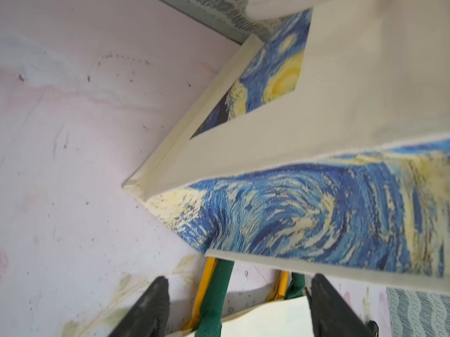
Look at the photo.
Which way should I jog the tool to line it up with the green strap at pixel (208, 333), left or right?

Left, judging by the image.

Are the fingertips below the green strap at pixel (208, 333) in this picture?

No.

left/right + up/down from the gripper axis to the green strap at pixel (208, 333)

Move 4 cm left and 21 cm down.

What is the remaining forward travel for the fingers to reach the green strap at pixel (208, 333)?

That'd be 10 cm.

